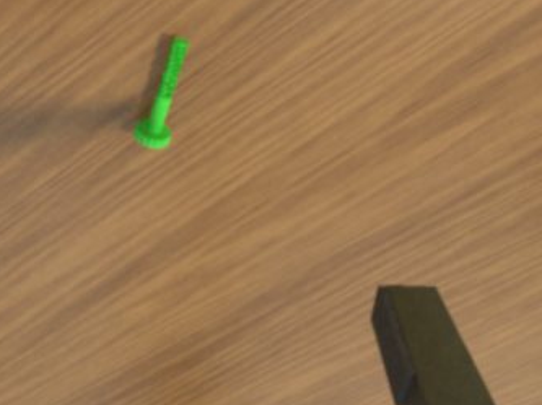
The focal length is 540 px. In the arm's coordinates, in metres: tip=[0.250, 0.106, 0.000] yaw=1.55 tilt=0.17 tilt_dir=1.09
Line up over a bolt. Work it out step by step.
Bolt: pixel (155, 127)
Going straight down, the gripper lands at: (151, 83)
Error right in the picture ≈ 0.000 m
Error up in the picture ≈ -0.012 m
Picture right, in the arm's axes = (cos(yaw), sin(yaw)) = (cos(1.55), sin(1.55)) = (0.021, 1.000)
Picture up, in the arm's axes = (-sin(yaw), cos(yaw)) = (-1.000, 0.021)
Move = error right × picture right + error up × picture up = 0.000 × (0.021, 1.000) + (-0.012) × (-1.000, 0.021) = (0.012, 0.000) m
Target = tip + move = (0.250, 0.106) + (0.012, 0.000) = (0.262, 0.106) m
Distance to move = √(0.012² + 0.000²) = 0.012 m
Lined up before the move (within 0.02 m)? 0.012 < 0.02, so yes
